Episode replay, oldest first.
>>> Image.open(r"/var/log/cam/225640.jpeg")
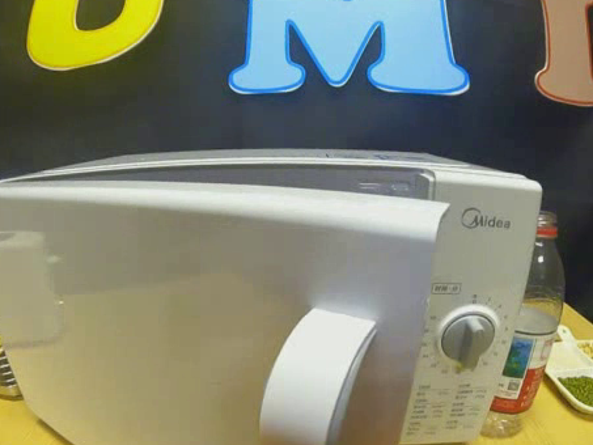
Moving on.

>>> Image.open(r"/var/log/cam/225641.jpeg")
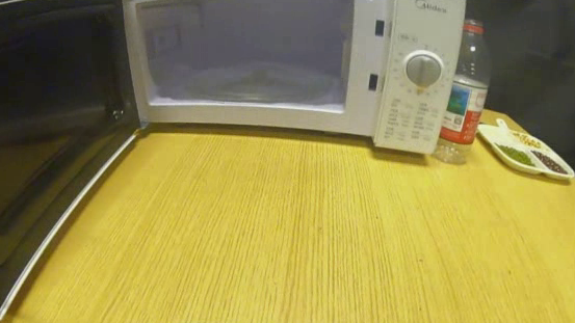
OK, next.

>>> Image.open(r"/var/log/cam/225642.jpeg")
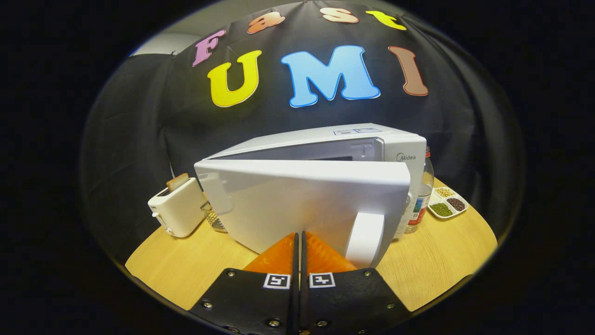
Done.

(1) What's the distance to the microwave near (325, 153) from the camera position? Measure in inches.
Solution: approx. 7.9 inches
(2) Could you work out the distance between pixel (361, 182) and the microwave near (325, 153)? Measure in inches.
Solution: approx. 4.2 inches
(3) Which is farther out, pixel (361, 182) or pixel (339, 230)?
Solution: pixel (339, 230)
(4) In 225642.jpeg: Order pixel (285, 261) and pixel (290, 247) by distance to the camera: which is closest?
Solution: pixel (285, 261)
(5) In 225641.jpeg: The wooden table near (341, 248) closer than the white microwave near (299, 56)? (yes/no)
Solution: yes
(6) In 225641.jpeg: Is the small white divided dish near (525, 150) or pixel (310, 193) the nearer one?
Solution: pixel (310, 193)
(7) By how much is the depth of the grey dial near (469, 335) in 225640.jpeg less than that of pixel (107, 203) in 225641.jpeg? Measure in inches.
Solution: 3.1 inches
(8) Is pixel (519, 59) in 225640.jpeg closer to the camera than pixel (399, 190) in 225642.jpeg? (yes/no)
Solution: no
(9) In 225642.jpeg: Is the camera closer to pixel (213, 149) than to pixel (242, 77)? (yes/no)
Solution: no
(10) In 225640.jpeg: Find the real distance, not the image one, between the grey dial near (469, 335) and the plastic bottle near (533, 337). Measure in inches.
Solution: approx. 3.1 inches
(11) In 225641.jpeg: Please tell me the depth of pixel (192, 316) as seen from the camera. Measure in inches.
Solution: approx. 7.8 inches
